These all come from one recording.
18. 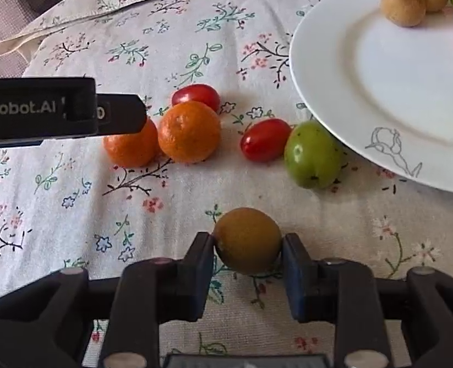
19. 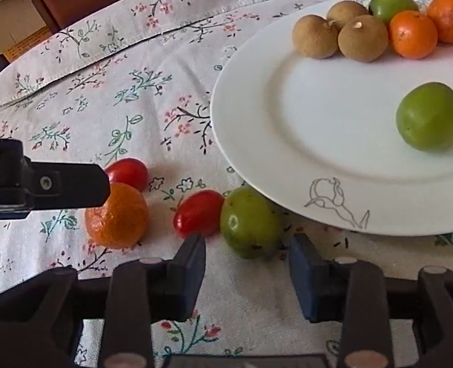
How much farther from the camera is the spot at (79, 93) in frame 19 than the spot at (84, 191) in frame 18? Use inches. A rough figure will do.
4
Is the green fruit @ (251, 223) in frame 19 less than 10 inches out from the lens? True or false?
true
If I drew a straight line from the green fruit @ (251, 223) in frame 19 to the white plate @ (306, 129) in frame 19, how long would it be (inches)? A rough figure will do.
3
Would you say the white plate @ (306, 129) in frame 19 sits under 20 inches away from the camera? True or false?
true
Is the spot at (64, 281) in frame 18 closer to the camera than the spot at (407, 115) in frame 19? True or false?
true
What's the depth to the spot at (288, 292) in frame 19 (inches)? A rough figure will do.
6
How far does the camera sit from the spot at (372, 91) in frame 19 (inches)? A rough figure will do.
8
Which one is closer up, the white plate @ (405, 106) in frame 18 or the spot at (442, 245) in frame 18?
spot at (442, 245) in frame 18
